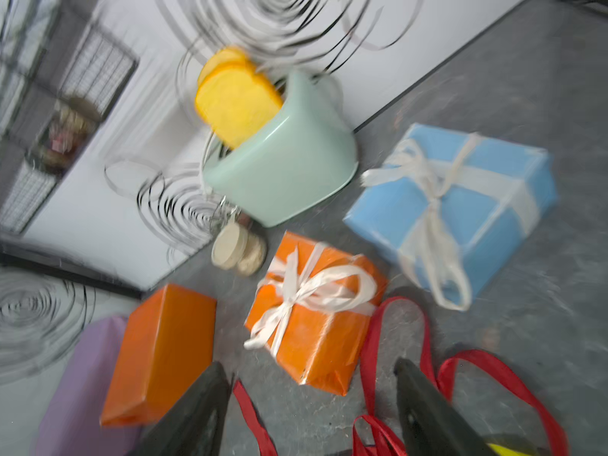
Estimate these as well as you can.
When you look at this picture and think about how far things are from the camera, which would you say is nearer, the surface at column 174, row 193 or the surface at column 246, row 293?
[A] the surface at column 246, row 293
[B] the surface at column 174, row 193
[A] the surface at column 246, row 293
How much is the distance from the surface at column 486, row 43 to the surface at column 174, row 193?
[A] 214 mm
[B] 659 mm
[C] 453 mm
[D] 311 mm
[B] 659 mm
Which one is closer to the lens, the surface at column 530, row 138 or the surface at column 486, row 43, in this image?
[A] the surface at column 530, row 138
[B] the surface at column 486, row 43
[A] the surface at column 530, row 138
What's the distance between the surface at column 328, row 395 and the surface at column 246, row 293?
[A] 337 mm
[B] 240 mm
[B] 240 mm
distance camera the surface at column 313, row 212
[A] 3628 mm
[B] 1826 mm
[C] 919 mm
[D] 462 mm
[D] 462 mm
